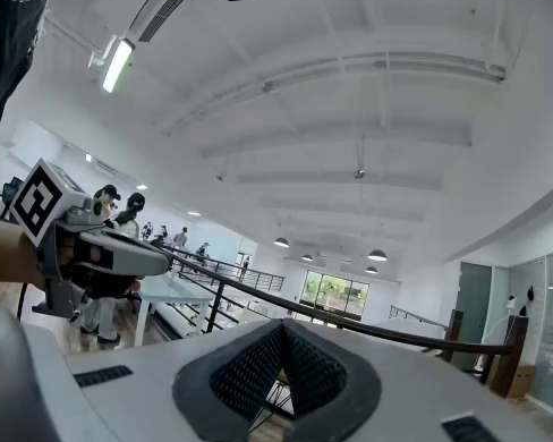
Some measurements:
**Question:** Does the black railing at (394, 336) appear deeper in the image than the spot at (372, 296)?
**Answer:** no

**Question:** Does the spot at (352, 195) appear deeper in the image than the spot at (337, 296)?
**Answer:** no

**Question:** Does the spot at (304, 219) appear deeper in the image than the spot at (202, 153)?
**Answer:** yes

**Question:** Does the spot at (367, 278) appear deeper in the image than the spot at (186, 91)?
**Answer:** yes

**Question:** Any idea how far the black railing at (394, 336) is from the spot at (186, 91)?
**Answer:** Looks like 4.35 metres.

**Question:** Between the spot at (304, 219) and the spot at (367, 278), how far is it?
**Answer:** Best guess: 3.71 metres.

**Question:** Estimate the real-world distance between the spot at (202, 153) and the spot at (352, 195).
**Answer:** Just about 4.54 metres.

